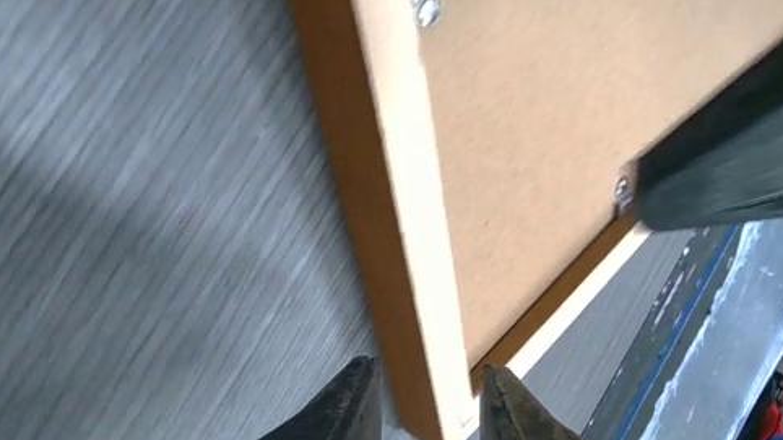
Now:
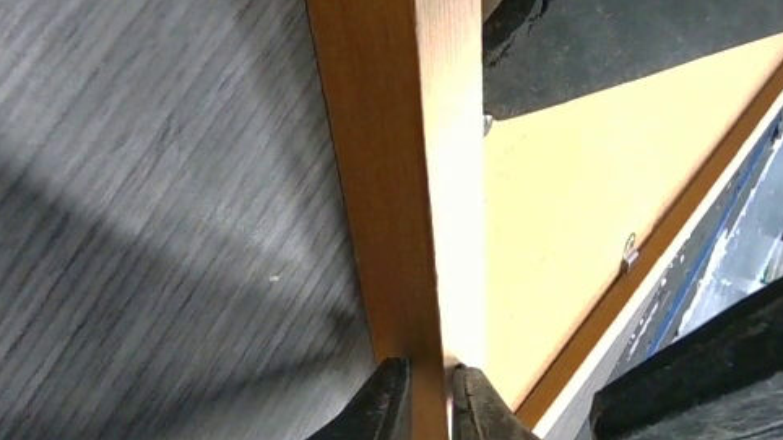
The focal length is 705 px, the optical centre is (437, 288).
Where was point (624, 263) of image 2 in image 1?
[617, 208]
